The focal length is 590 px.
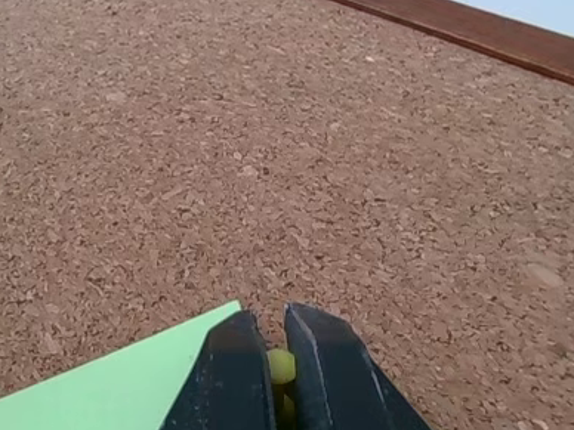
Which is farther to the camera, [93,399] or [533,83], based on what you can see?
[533,83]

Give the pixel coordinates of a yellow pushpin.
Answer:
(278, 368)

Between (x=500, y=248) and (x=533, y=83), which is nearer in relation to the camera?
(x=500, y=248)

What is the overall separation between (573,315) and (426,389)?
0.107ft

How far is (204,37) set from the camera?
0.191 meters

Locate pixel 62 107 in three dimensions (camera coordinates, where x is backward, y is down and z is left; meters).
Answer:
(-0.166, -0.031, 0.065)

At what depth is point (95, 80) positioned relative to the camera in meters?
0.176

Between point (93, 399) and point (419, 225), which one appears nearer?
point (93, 399)

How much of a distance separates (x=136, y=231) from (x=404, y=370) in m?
0.065

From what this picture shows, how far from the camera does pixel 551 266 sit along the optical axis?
12.1cm

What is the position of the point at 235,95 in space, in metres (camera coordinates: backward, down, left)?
(-0.167, -0.033, 0.015)

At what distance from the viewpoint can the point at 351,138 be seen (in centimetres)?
15.1

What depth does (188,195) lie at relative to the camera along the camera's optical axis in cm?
13.7

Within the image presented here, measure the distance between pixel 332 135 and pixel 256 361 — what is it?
8.4 cm

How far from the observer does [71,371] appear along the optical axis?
0.103 meters

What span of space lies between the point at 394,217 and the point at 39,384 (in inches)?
3.18

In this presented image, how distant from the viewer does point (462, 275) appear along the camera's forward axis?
0.119 metres

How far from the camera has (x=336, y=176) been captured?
0.141 m
